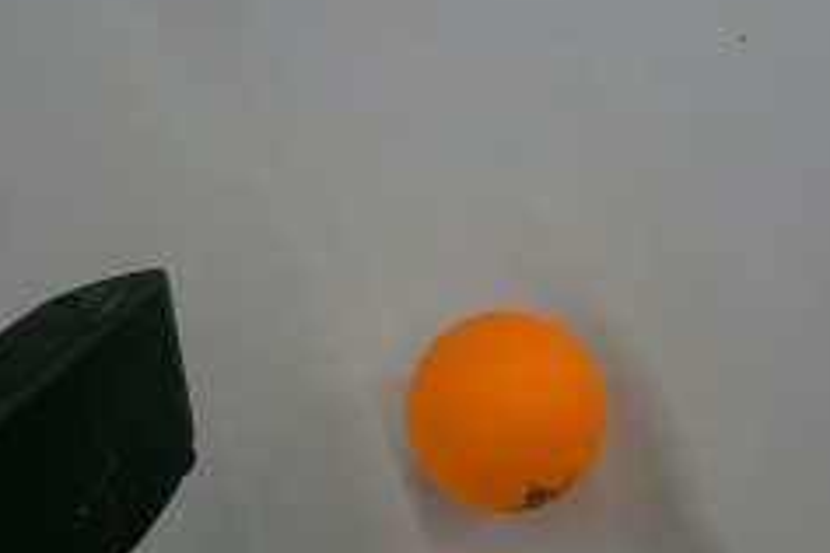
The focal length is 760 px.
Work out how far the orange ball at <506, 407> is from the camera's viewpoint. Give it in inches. 5.5 in.
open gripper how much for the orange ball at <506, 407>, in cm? 3.9 cm.
